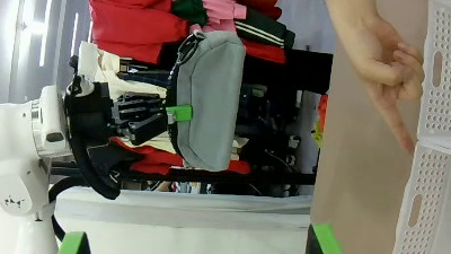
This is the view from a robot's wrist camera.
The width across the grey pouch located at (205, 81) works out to 10.3 centimeters.
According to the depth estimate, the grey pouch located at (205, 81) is 58.4 centimeters from the camera.
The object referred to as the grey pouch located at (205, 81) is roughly 20.9 centimeters long.
